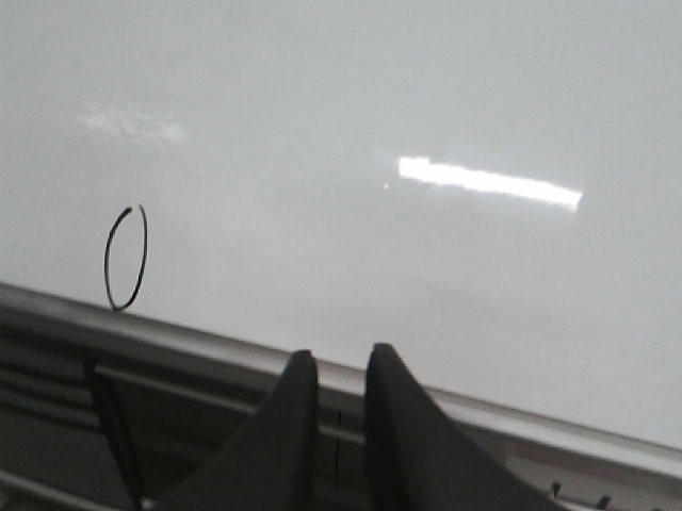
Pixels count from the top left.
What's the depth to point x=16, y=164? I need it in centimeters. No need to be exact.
approximately 42 centimeters
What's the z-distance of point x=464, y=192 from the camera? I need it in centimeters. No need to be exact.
approximately 35 centimeters
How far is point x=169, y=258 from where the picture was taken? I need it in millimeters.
approximately 404 millimeters
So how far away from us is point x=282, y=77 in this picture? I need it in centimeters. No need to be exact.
approximately 37 centimeters
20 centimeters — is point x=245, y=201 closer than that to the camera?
no
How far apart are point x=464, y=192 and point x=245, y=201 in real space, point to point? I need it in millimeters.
approximately 157 millimeters
